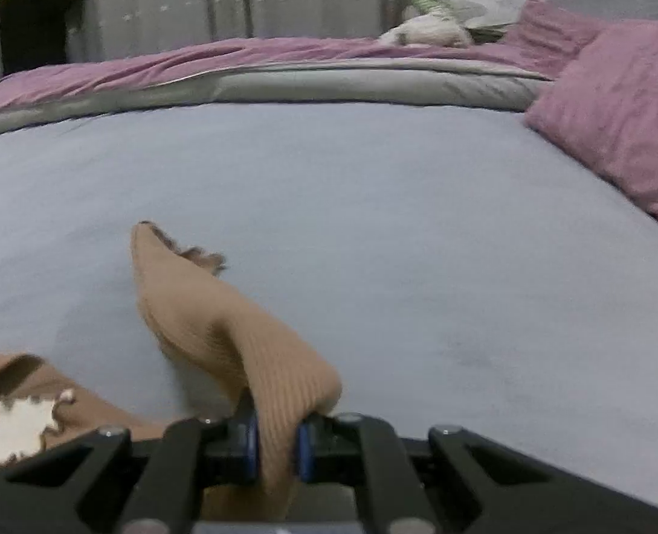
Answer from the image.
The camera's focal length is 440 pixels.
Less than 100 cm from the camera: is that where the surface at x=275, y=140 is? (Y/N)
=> Y
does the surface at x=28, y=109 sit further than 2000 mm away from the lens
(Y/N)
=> N
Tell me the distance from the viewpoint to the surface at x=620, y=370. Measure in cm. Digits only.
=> 28.9
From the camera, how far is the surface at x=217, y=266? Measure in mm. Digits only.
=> 398
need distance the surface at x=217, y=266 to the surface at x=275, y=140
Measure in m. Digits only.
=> 0.371
